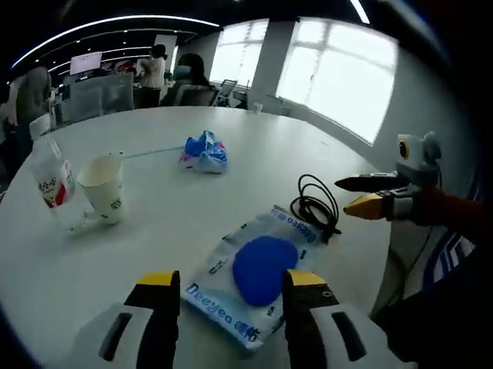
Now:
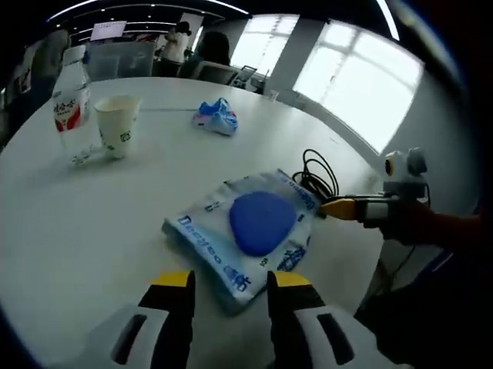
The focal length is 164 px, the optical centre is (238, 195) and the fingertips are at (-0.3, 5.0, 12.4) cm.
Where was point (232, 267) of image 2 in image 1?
[242, 321]
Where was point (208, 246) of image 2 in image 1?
[218, 309]
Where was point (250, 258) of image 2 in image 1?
[257, 309]
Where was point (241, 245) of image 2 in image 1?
[247, 299]
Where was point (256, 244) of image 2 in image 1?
[261, 293]
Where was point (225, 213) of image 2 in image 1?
[228, 271]
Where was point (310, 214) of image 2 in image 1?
[312, 246]
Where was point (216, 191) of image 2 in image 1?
[217, 250]
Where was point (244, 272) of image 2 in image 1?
[253, 325]
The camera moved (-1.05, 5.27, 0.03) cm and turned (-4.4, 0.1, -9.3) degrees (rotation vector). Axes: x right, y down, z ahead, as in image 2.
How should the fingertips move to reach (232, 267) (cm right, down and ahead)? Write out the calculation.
Match in image 1: (242, 321)
Lens distortion: too large to triangulate
Depth by eye ~ 13.9 cm
Right of the camera ~ -0.5 cm
Down from the camera ~ 6.5 cm
From the fingertips = (right, down, depth) - fingertips = (-0.5, 6.5, 13.9) - (-0.3, 5.0, 12.4) = (-0.2, 1.5, 1.5) cm
Between the fingers? maybe
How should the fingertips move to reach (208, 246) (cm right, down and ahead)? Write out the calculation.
Match in image 1: (218, 309)
Lens distortion: too large to triangulate
Depth by eye ~ 14.1 cm
Right of the camera ~ -2.7 cm
Down from the camera ~ 4.6 cm
From the fingertips = (right, down, depth) - fingertips = (-2.7, 4.6, 14.1) - (-0.3, 5.0, 12.4) = (-2.4, -0.4, 1.7) cm
Between the fingers? no
